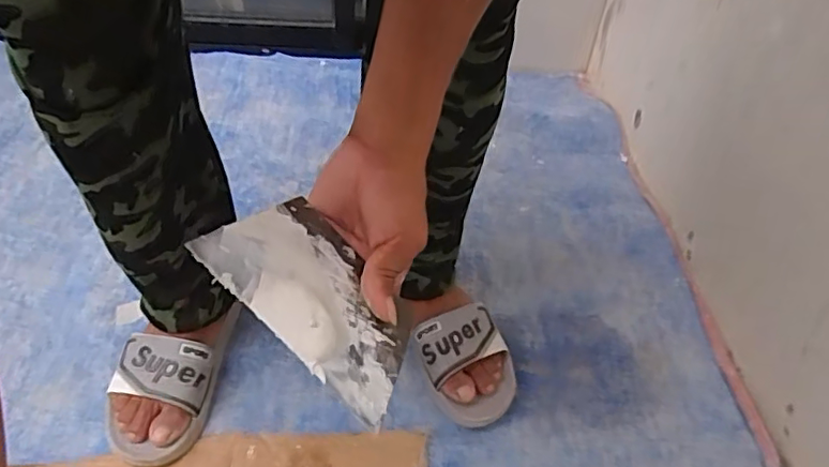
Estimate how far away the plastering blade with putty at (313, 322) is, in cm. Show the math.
Endpoints: (192, 239), (380, 428)
Physical span ≈ 16.4 cm
Span in the image = √((380 − 192)² + (428 − 239)²) = 267 px
Focal length ≈ 610 px
Depth = focal length × physical span / span in the image = 610 × 16.4 / 267 = 37.5 cm
